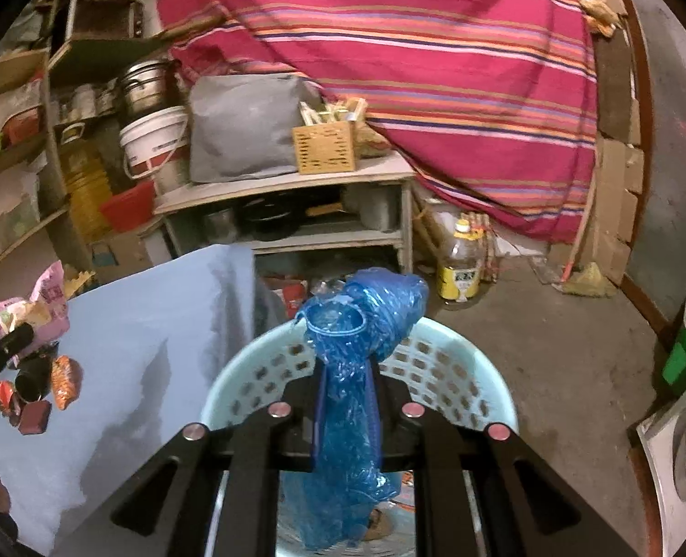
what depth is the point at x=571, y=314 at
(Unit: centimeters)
88.1 cm, roughly.
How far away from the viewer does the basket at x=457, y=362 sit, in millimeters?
Its depth is about 246 mm.
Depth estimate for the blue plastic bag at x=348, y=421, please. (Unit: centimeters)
Roughly 9.1 cm.
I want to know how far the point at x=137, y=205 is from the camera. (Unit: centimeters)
Around 72.3 cm.
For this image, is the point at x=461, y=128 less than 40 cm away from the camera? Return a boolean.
False
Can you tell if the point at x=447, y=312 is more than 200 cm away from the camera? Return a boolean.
False
